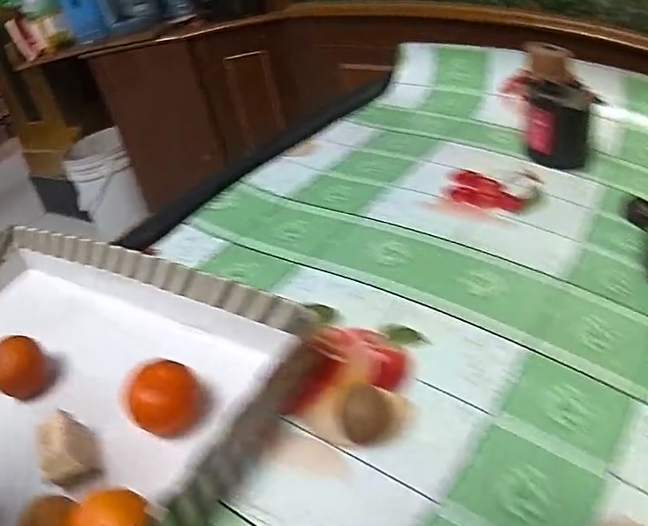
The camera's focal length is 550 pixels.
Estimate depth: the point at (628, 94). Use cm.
42.1 cm
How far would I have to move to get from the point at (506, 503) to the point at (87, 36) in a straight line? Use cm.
170.2 cm
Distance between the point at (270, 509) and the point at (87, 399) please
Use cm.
10.9 cm
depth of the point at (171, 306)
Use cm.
26.8 cm
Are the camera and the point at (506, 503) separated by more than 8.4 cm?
yes
